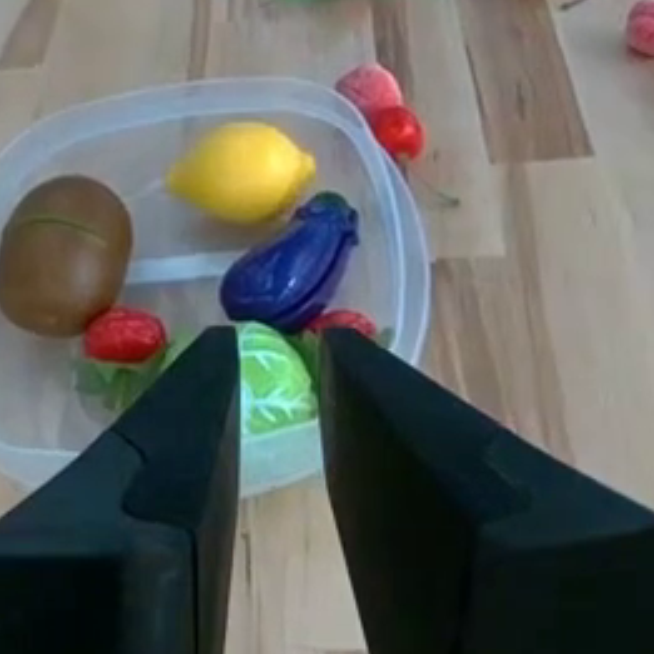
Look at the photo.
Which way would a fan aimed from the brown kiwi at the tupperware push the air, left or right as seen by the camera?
right
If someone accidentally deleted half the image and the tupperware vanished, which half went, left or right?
left
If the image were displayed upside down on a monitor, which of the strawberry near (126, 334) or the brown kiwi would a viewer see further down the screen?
the brown kiwi
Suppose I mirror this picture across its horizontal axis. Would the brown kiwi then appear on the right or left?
left
